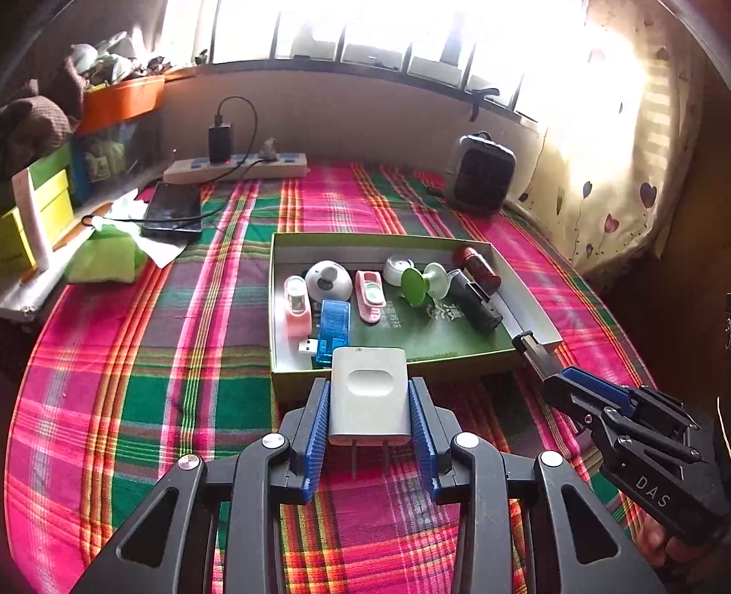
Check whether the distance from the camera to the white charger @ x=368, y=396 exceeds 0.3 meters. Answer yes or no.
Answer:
no
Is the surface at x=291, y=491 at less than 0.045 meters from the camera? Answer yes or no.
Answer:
no
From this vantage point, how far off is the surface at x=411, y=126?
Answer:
0.540 meters
